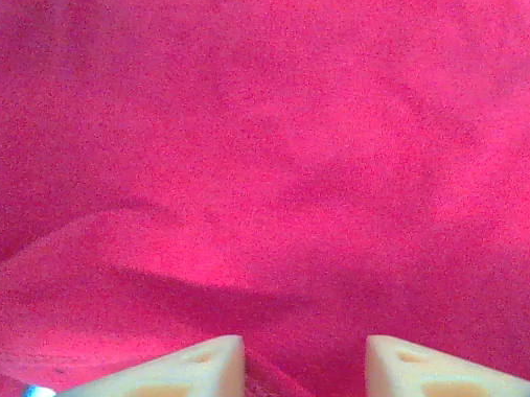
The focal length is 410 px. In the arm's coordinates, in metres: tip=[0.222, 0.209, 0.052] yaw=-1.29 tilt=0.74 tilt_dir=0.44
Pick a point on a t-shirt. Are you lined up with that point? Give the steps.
T-shirt: pixel (314, 134)
Spot straight below the gripper: (320, 347)
Offset right in the image ≈ -0.001 m
Offset up in the image ≈ 0.071 m
Image right, in the arm's axes = (cos(yaw), sin(yaw)) = (cos(-1.29), sin(-1.29)) = (0.277, -0.961)
Image up, in the arm's axes = (-sin(yaw), cos(yaw)) = (0.961, 0.277)
Move = offset right × image right + offset up × image up = -0.001 × (0.277, -0.961) + 0.071 × (0.961, 0.277) = (0.068, 0.021) m
Goal = tip + move = (0.222, 0.209) + (0.068, 0.021) = (0.290, 0.230) m
Length of the move = √(0.068² + 0.021²) = 0.071 m
Lined up (within 0.02 m)? 0.071 ≥ 0.02, so no
